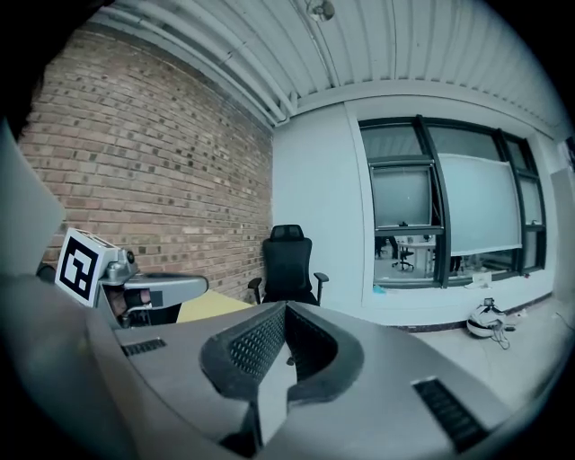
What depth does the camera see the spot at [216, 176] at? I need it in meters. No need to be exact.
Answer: 0.97 meters.
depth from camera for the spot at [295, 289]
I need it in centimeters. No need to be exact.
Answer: 132 centimeters.
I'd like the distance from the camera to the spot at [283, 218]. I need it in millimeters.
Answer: 1616 millimeters.
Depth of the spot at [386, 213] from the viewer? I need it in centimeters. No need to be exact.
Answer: 144 centimeters.
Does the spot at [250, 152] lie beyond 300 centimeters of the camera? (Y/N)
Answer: N.
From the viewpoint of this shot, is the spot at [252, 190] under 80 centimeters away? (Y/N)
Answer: N.
